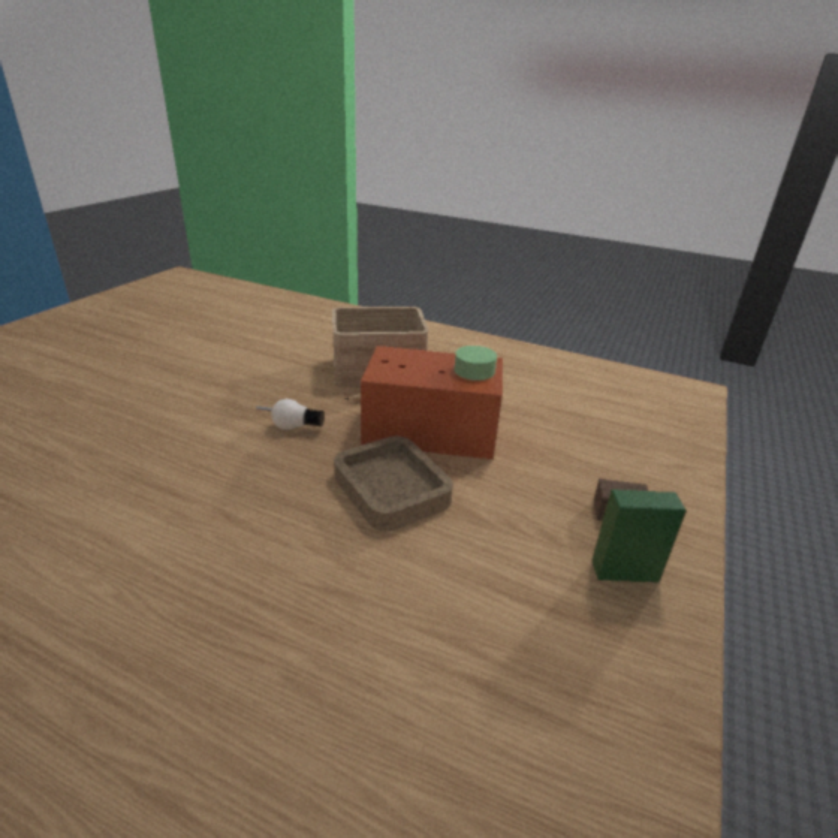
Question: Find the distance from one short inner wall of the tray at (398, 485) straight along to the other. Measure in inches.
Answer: 3.0 in.

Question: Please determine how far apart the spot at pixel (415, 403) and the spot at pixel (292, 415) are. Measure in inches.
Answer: 4.8 in.

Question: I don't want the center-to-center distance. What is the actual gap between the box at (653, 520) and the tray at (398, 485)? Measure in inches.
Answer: 4.6 in.

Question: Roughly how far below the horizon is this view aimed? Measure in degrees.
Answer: 32°.

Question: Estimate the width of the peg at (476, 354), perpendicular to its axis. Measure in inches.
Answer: 1.5 in.

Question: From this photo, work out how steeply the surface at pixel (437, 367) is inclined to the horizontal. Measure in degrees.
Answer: 1°.

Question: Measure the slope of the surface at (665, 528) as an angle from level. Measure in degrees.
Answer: 90°.

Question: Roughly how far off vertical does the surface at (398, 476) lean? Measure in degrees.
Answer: 90°.

